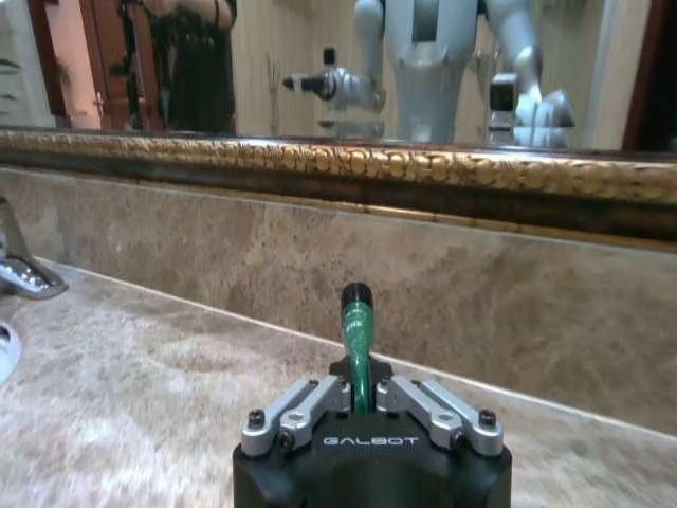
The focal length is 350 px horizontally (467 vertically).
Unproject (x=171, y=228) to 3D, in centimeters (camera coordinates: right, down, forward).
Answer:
(-24.1, -3.5, 48.2)

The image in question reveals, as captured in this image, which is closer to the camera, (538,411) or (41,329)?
(538,411)

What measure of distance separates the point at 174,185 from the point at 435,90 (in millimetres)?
874

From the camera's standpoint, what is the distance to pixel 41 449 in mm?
300

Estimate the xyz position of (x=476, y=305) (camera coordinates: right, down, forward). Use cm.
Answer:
(13.2, 3.2, 33.9)

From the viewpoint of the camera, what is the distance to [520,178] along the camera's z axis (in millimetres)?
286

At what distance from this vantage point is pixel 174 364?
38.9cm

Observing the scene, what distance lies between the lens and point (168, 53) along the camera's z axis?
1385 millimetres

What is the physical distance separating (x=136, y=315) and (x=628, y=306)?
0.560 meters

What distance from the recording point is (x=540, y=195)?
11.43 inches

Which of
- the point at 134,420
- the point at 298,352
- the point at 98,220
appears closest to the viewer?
the point at 134,420

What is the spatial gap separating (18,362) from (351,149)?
16.74 inches

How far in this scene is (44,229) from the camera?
0.609 m

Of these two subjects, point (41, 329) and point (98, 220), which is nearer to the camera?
point (41, 329)

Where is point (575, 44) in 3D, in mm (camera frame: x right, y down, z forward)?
(1385, -966, 2025)

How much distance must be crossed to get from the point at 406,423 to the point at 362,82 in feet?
4.033

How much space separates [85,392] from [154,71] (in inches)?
56.38

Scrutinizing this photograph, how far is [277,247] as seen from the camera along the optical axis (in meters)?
0.418

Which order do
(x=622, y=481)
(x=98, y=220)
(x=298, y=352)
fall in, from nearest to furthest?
1. (x=622, y=481)
2. (x=298, y=352)
3. (x=98, y=220)

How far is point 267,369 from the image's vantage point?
0.380 metres

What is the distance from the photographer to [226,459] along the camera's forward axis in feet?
0.945

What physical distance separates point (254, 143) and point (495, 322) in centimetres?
29.2
